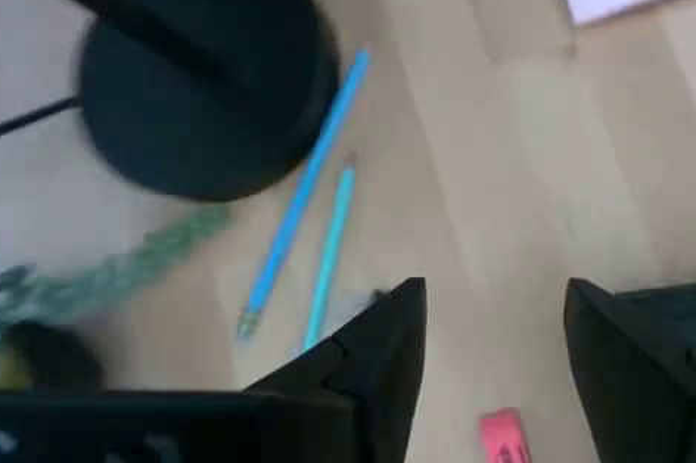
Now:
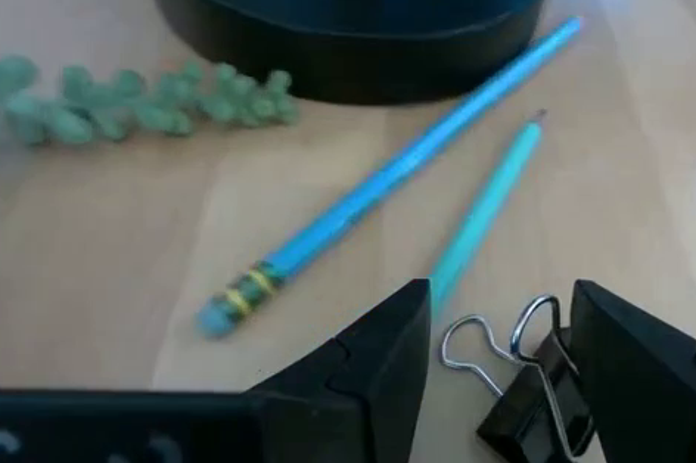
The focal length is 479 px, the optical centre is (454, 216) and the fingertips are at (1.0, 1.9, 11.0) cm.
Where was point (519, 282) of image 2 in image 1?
[363, 281]
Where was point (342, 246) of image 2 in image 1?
[277, 286]
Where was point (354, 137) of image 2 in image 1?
[260, 217]
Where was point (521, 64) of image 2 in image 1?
[335, 114]
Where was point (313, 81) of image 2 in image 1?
[227, 195]
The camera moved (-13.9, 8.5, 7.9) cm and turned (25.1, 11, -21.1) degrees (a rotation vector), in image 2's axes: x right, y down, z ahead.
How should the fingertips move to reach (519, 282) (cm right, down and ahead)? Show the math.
Match in image 1: (363, 281)
Lens distortion: small
Corrected for the turn = (363, 281) rotated by (-25.1, -11, 21.1) degrees = (173, 464)
Disparity in x = 173 - 519 = -346 px
Pixels from centre = 173 - 454 = -281 px
Depth = (focal length * move right - pixels from centre * move ahead) / disparity = (479 * (-13.9) - (-281) * 7.9) / (-346) = (-6658.1 - (-2219.9)) / (-346) = -4438.2 / (-346) = 12.8 cm
Right of the camera = (x - centre x) * depth / focal length = (519 - 454) * 12.8 / 479 = 1.7 cm
Down from the camera = (y - centre y) * depth / focal length = (282 - 216) * 12.8 / 479 = 1.8 cm
Offset = (right, down, depth) - fingertips = (1.7, 1.8, 12.8) - (1.0, 1.9, 11.0) = (0.7, -0.1, 1.8) cm
Between the fingers? no
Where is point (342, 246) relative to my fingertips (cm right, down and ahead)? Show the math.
Match in image 1: (277, 286)
Lens distortion: small
Corrected for the turn = (277, 286) rotated by (-25.1, -11, 21.1) degrees = (63, 434)
Disparity in x = 63 - 342 = -279 px
Pixels from centre = 63 - 454 = -391 px
Depth = (focal length * move right - pixels from centre * move ahead) / disparity = (479 * (-13.9) - (-391) * 7.9) / (-279) = (-6658.1 - (-3088.9)) / (-279) = -3569.2 / (-279) = 12.8 cm
Right of the camera = (x - centre x) * depth / focal length = (342 - 454) * 12.8 / 479 = -3.0 cm
Down from the camera = (y - centre y) * depth / focal length = (246 - 216) * 12.8 / 479 = 0.8 cm
Offset = (right, down, depth) - fingertips = (-3.0, 0.8, 12.8) - (1.0, 1.9, 11.0) = (-4.0, -1.1, 1.8) cm
Between the fingers? no
